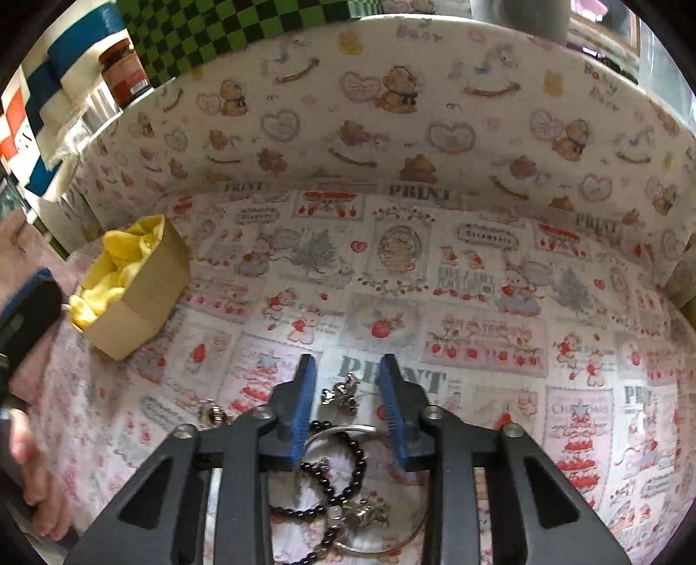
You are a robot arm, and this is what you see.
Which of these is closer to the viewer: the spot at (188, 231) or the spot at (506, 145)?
The spot at (506, 145).
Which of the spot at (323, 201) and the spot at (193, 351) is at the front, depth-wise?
The spot at (193, 351).
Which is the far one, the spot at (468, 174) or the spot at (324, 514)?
The spot at (468, 174).
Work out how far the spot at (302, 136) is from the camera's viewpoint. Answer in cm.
18.7 centimeters.
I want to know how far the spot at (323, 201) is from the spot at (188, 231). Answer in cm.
13.5 centimeters.
